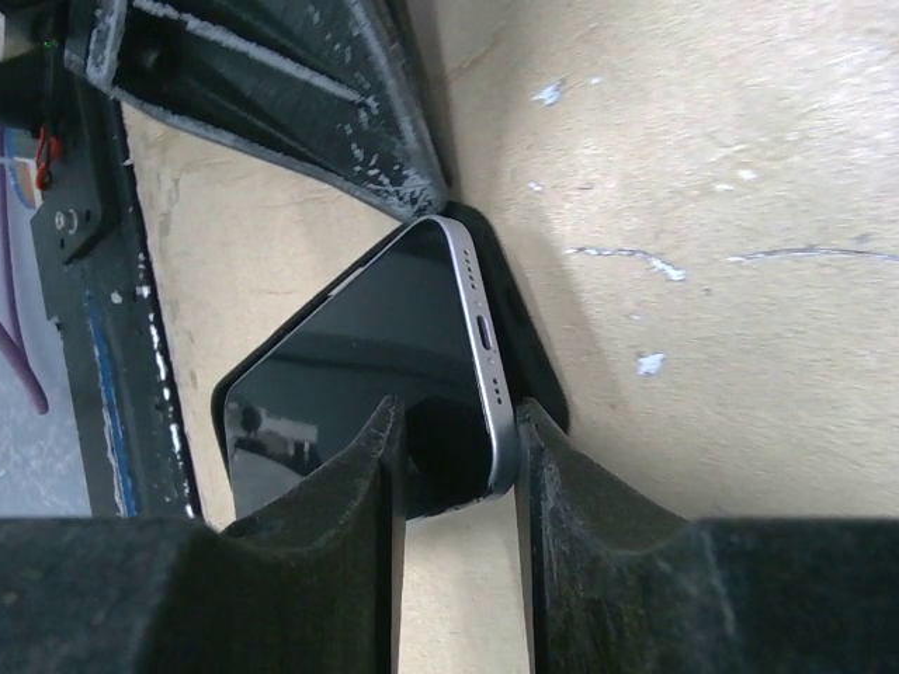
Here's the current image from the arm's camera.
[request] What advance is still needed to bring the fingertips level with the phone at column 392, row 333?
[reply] 2.0cm.
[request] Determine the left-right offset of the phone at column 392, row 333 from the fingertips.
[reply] Left by 1.9cm.
